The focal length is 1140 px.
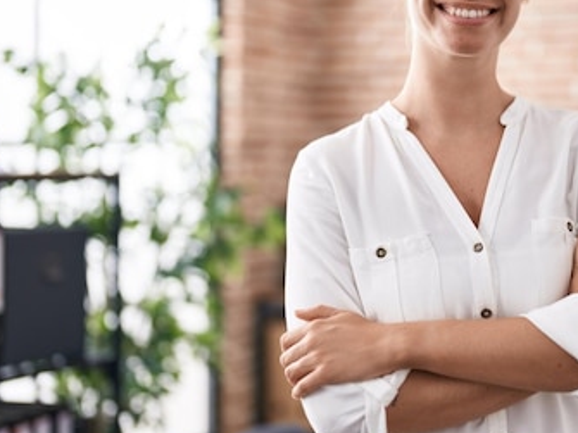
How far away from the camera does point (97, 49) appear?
468cm

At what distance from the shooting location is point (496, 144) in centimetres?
162

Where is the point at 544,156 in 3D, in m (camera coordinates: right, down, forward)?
(0.36, -0.09, 1.60)

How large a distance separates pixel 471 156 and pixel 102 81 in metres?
2.58

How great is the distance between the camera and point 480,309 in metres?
1.55

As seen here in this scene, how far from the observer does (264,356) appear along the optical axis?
17.6 ft

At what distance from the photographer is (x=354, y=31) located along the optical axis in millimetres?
5719

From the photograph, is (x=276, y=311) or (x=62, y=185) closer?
(x=62, y=185)

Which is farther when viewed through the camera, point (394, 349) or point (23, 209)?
point (23, 209)

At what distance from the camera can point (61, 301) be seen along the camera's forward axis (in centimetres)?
345

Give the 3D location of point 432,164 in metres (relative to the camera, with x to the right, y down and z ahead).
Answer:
(0.20, -0.07, 1.60)

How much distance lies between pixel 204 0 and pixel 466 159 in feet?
12.7

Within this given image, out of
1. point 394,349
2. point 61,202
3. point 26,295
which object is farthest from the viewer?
point 61,202

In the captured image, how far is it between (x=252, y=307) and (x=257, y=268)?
190mm

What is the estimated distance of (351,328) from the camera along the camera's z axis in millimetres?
1555

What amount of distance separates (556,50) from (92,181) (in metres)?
2.24

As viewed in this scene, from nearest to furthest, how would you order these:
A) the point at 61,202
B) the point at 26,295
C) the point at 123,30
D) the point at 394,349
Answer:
1. the point at 394,349
2. the point at 26,295
3. the point at 61,202
4. the point at 123,30

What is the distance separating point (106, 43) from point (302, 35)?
136 cm

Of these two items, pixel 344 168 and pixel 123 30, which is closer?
pixel 344 168

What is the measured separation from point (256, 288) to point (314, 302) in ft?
12.6

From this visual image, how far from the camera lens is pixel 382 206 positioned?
1.60 metres

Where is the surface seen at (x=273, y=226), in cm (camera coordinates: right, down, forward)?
(-6, 4, 470)

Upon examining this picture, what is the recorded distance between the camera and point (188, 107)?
5.14 m
